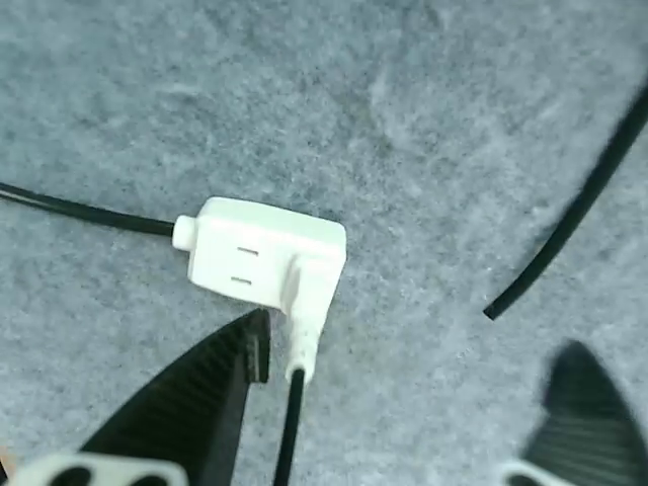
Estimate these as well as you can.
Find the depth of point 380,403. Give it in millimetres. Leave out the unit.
215

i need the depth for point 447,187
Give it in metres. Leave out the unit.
0.163

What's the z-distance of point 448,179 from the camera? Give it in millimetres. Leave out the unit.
161

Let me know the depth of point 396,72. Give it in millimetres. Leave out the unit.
146

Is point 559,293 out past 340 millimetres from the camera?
Nope.

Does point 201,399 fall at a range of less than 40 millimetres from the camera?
Nope.

